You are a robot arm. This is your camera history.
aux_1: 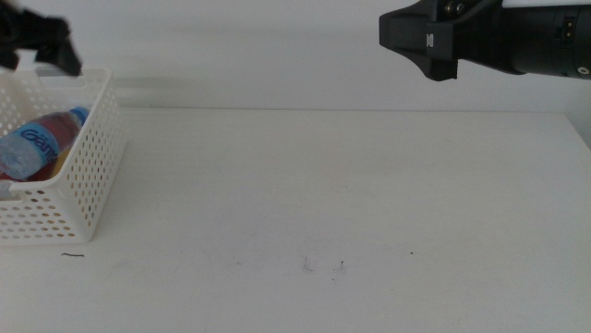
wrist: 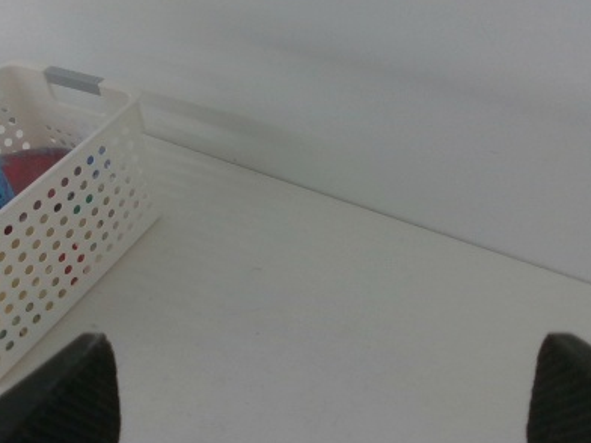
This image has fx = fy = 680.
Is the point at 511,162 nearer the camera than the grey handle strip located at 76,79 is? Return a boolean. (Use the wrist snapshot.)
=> true
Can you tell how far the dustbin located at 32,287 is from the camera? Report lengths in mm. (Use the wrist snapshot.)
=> I'd say 553 mm.
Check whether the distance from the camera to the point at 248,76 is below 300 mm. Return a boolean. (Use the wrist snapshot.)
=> false
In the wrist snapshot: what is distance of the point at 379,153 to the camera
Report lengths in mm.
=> I'd say 592 mm.
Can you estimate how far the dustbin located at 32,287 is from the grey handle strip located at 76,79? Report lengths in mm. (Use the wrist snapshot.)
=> Roughly 200 mm.
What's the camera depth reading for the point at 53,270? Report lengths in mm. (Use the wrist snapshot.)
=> 570 mm.
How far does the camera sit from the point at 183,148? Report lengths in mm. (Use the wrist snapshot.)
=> About 765 mm.
